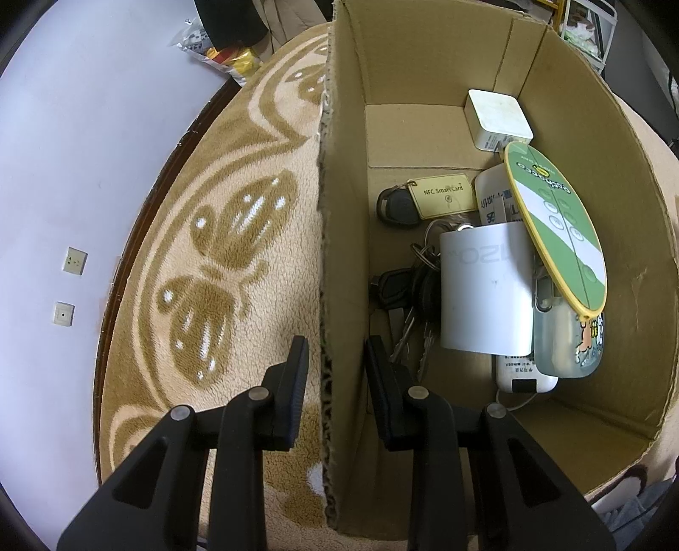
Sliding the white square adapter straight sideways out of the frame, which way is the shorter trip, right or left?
right
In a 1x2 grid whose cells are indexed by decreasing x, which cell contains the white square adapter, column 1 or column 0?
column 0
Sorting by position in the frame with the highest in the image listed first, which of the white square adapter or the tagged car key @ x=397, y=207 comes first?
the white square adapter
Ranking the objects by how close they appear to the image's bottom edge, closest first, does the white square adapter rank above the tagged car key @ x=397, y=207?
no
